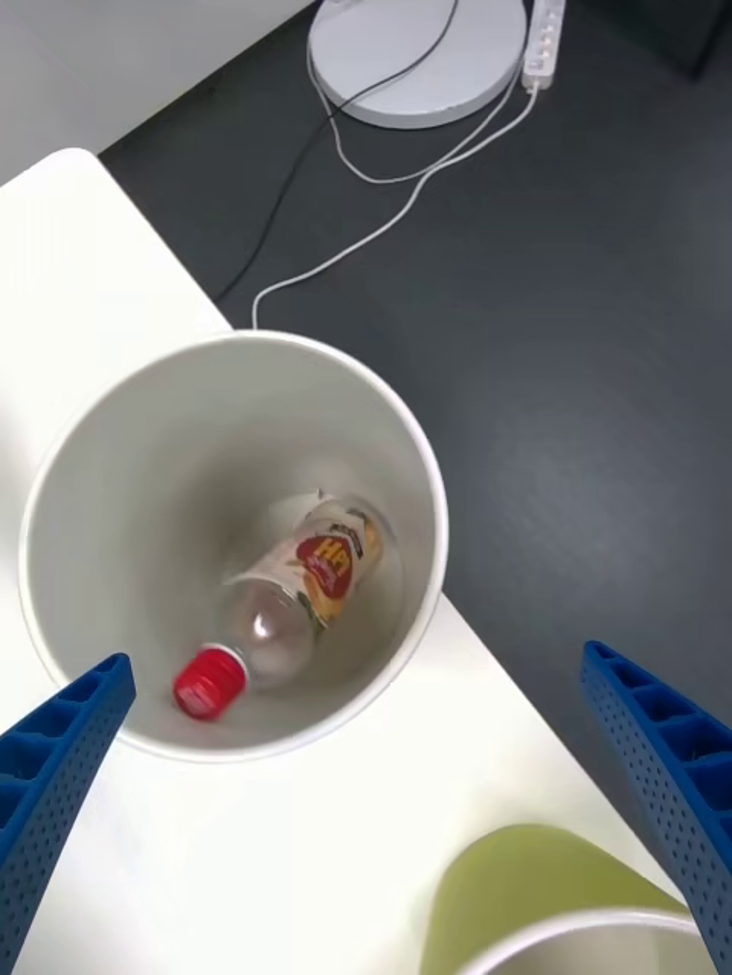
Question: With an aperture of 7 centimetres, is the gripper too narrow for the red cap at (x=212, y=678)? Answer yes or no.
Answer: No.

Question: Which horizontal direction must the red cap at (x=212, y=678) itself travel to be centred in the picture?
Answer: right

